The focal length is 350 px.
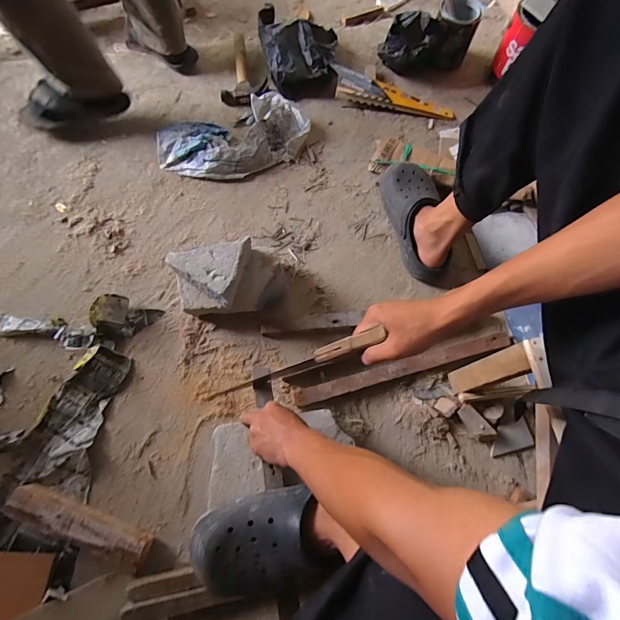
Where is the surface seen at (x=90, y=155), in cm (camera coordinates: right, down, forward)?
(-53.2, -37.5, 84.0)

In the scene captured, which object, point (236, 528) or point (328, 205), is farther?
point (328, 205)

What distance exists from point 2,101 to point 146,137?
39.0 centimetres

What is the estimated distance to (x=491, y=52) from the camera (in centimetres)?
99.8

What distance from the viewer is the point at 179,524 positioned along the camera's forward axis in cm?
60.1

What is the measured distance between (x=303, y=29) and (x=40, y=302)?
88.3cm

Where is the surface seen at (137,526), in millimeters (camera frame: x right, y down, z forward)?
(-297, 373, 598)

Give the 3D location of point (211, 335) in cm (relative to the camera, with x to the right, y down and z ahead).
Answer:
(-20.0, 5.2, 70.8)

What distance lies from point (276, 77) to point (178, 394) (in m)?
0.82

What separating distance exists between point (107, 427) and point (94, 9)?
3.905 feet

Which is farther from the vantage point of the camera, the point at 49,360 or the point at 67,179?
the point at 67,179

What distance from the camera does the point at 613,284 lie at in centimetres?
32.7

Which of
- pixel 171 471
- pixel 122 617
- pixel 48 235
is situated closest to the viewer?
pixel 122 617

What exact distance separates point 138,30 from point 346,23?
0.59 meters

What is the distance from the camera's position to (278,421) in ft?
1.60

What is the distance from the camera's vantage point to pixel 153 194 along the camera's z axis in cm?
81.3

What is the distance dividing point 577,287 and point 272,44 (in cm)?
89.8

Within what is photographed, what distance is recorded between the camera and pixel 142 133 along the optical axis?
0.89 meters

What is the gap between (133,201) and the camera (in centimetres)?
81.2

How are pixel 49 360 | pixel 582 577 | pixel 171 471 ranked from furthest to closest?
pixel 49 360 > pixel 171 471 > pixel 582 577

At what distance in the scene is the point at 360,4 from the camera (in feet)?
3.63

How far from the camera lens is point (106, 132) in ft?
2.80

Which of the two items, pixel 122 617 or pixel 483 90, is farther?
pixel 483 90
